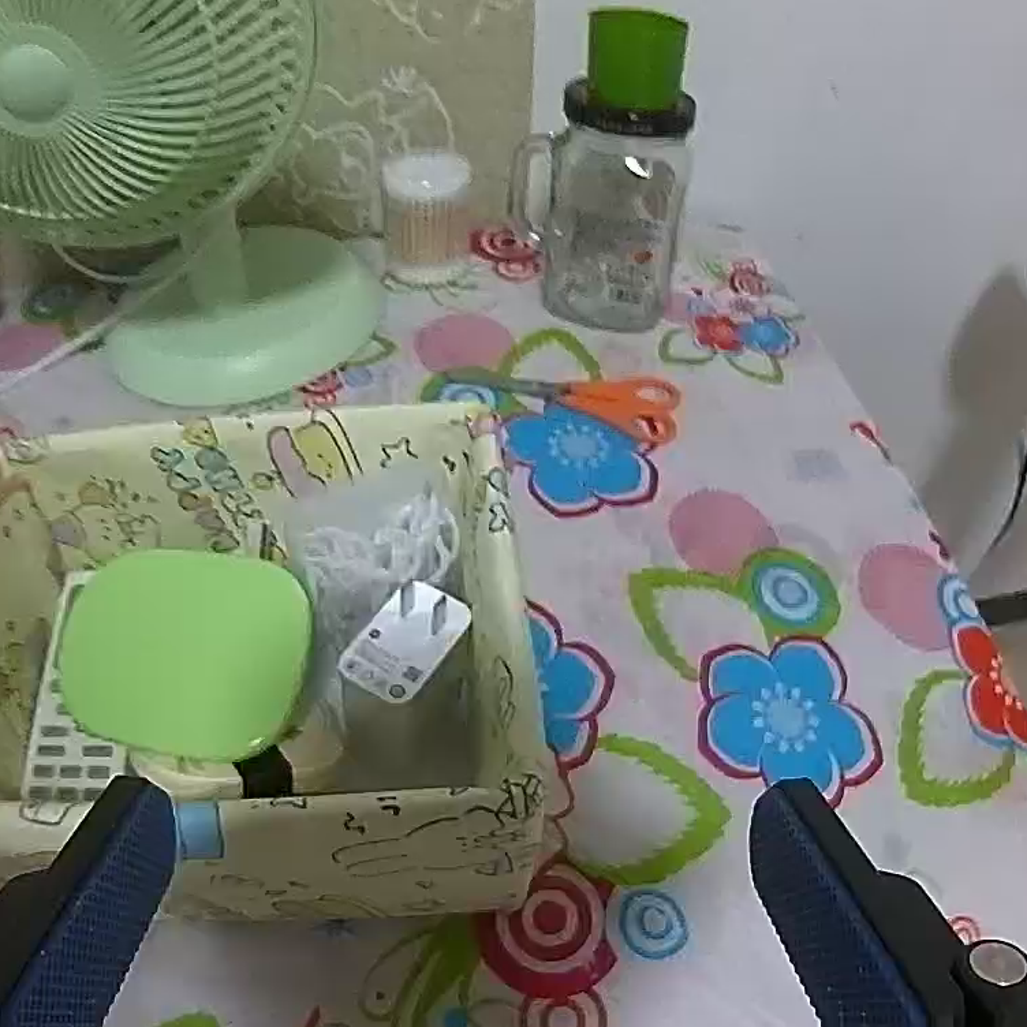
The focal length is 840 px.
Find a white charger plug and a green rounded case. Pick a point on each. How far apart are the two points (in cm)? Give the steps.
White charger plug: pixel (400, 654), depth ≈ 27.2 cm
Green rounded case: pixel (187, 645), depth ≈ 27.5 cm
Difference across the image ≈ 7.3 cm
Depth difference = 27.5 − 27.2 = 0.3 cm
Distance = √(difference across the image² + depth difference²) = √(7.3² + 0.3²) = 7.3 cm
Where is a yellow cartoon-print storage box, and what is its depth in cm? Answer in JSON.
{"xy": [358, 856], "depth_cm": 21.3}
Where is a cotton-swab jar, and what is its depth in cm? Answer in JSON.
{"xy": [428, 216], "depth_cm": 47.7}
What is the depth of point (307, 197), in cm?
54.1
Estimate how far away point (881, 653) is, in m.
0.343
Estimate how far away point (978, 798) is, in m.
0.295
